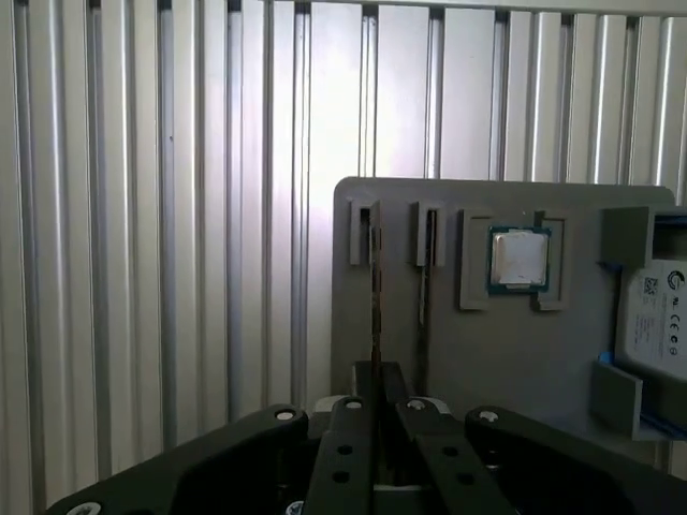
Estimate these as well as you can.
How far away does the spot at pixel 423,447 sit from the point where this was shot? Answer: approximately 3.5in
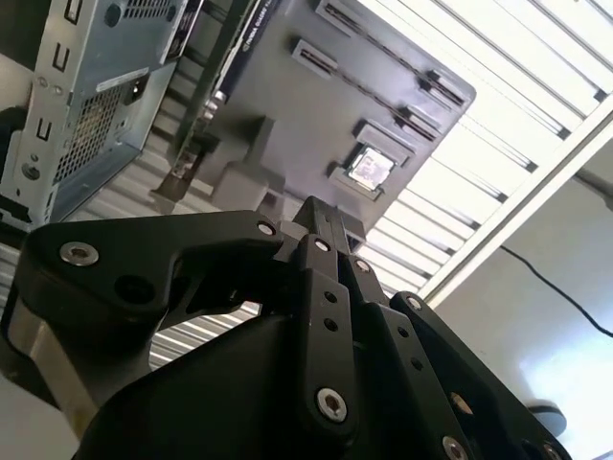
How far away does the spot at pixel 158,82 sit from the point where this was shot? Answer: approximately 12.6in
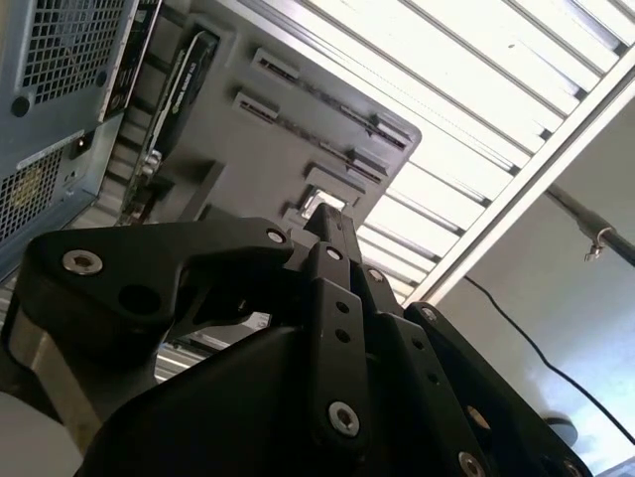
How far away does the spot at pixel 232,367 sit from the point where this was shot? Answer: approximately 2.8in
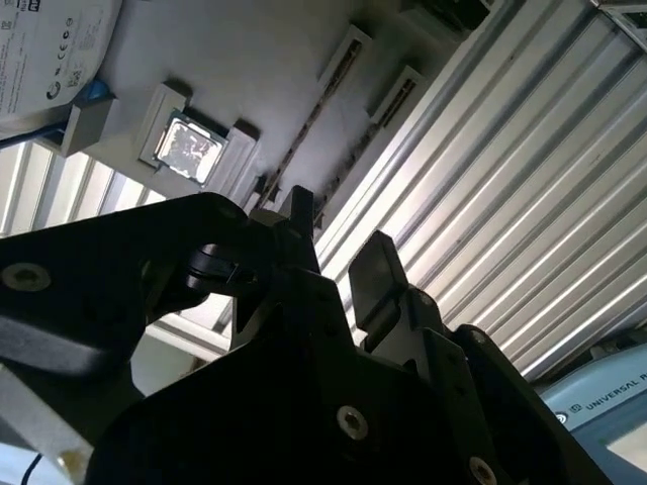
How far away does the spot at pixel 144,187 sit from the point where this was shot? Answer: approximately 11.0in
